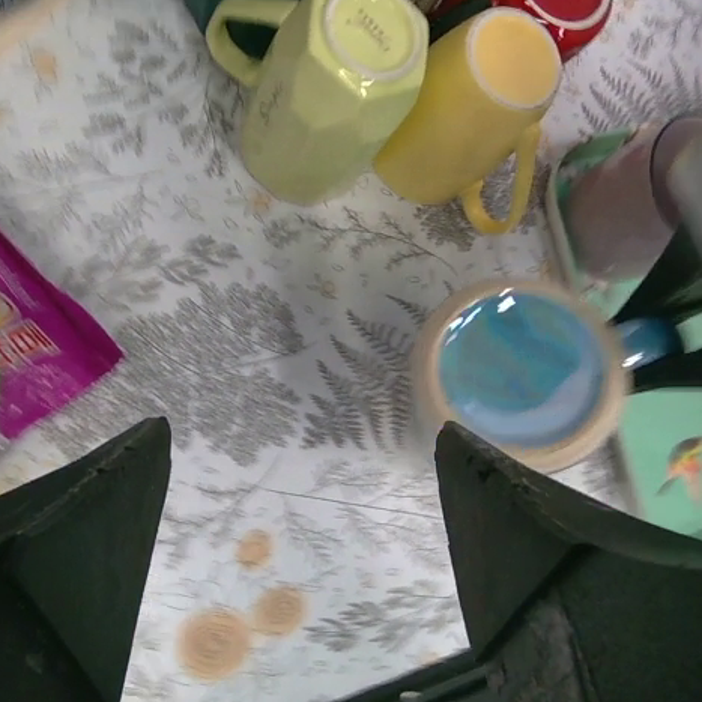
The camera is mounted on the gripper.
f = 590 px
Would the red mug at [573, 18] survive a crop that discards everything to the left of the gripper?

yes

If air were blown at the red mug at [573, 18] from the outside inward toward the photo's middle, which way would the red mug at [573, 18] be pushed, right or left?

left

